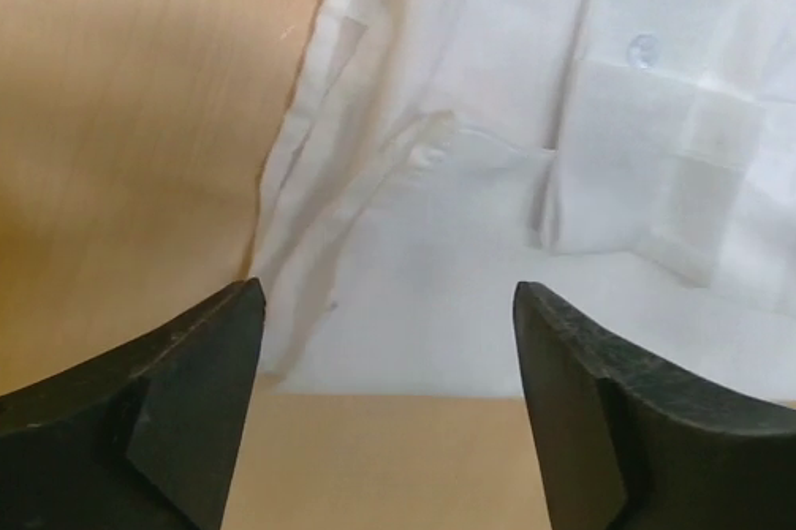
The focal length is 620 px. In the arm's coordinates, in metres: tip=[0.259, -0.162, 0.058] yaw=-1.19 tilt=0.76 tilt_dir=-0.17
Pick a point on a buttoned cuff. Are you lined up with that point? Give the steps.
Buttoned cuff: pixel (641, 49)
Going straight down, the gripper lands at: (318, 239)
Error right in the picture ~ 0.133 m
Error up in the picture ~ 0.058 m
Picture right, in the arm's axes = (cos(yaw), sin(yaw)) = (cos(-1.19), sin(-1.19)) = (0.372, -0.928)
Picture up, in the arm's axes = (-sin(yaw), cos(yaw)) = (0.928, 0.372)
Move = error right * picture right + error up * picture up = 0.133 * (0.372, -0.928) + 0.058 * (0.928, 0.372) = (0.103, -0.102) m
Goal = tip + move = (0.259, -0.162) + (0.103, -0.102) = (0.362, -0.264) m
Length of the move = sqrt(0.103**2 + (-0.102)**2) = 0.145 m
Lined up (within 0.02 m)? 0.145 >= 0.02, so no
